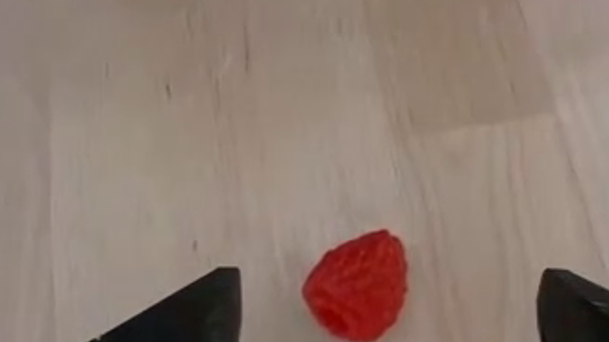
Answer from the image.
distance from fingertips to the red fruit at pixel (354, 287)? Tell me briefly. That's about 2.4 centimeters.
